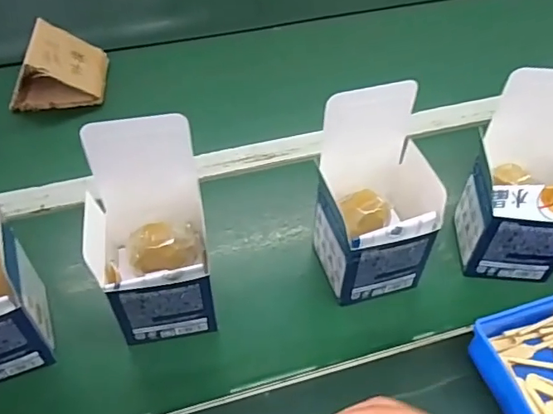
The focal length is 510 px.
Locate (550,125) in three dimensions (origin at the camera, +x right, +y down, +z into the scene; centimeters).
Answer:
(24.9, -7.4, 46.8)

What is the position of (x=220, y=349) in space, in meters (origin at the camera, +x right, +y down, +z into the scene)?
(-0.051, 0.128, 0.460)

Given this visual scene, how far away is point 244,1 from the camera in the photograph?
0.855 metres

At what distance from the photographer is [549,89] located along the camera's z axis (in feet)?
1.436

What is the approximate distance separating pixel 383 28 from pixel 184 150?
63.3cm

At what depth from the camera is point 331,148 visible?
1.409 ft

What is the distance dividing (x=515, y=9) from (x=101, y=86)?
2.488 ft

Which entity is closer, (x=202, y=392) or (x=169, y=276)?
(x=169, y=276)

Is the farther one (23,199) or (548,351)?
(23,199)

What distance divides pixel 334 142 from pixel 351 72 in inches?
20.44

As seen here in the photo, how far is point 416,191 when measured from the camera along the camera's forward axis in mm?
461

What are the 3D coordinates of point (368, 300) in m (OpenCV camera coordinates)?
(0.087, 0.088, 0.487)

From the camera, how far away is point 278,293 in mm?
499

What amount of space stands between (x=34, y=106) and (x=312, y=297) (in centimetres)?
44.9

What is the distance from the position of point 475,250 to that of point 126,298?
32.1 cm

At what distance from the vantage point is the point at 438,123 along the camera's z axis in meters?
0.672

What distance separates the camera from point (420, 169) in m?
0.442

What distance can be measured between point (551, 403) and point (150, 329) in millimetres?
333

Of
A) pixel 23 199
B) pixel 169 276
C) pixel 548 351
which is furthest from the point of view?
pixel 23 199

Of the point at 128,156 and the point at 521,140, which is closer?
the point at 128,156

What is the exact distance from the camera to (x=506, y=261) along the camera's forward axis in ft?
1.596

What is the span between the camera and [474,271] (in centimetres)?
50.1

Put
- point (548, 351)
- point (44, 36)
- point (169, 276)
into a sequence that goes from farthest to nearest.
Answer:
point (44, 36) > point (548, 351) > point (169, 276)
